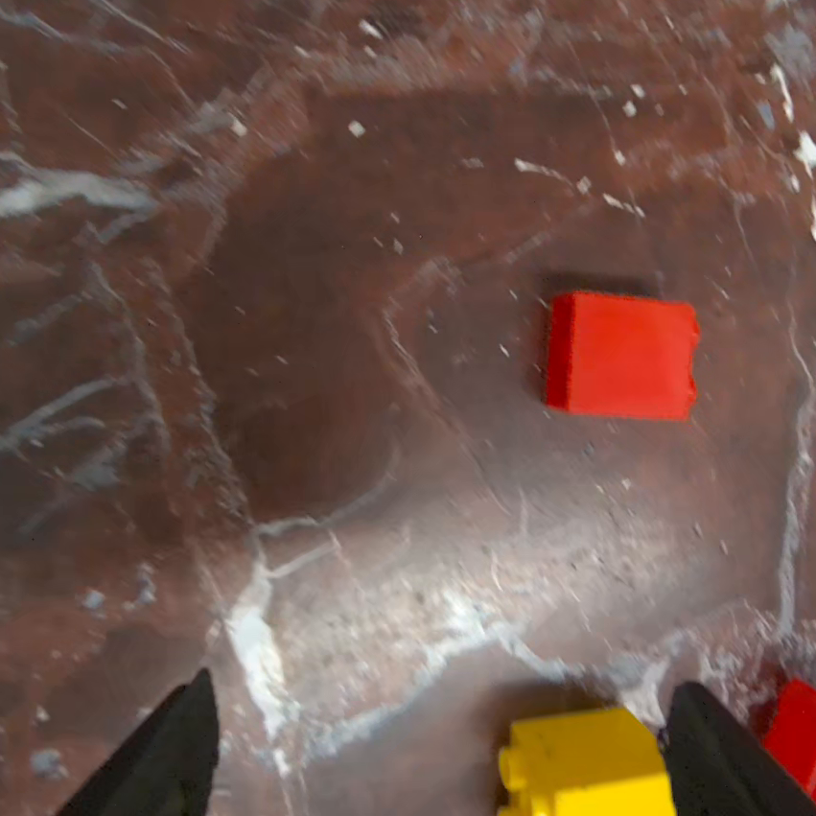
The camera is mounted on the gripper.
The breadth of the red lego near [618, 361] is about 4.1 cm.
